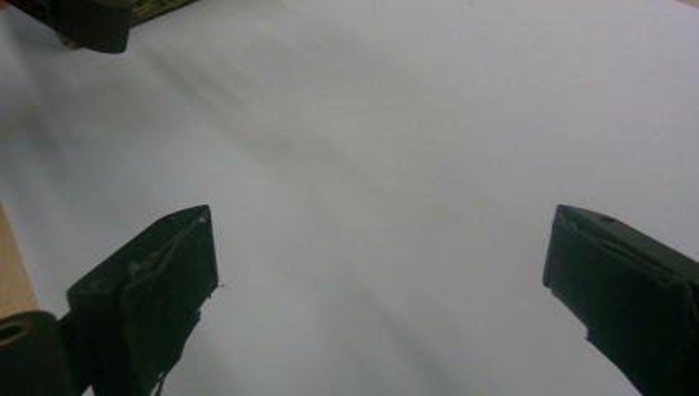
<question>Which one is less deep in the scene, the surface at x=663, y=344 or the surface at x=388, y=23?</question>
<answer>the surface at x=663, y=344</answer>
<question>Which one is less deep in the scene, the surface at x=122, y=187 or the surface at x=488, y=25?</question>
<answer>the surface at x=122, y=187</answer>
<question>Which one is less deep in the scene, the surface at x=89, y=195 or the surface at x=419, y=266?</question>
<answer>the surface at x=419, y=266</answer>
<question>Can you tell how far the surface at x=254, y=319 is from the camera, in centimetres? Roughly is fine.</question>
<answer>about 17 cm</answer>
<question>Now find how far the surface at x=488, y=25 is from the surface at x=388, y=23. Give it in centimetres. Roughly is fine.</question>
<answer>about 8 cm</answer>
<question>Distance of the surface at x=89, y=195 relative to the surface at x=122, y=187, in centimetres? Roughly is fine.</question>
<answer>about 2 cm</answer>
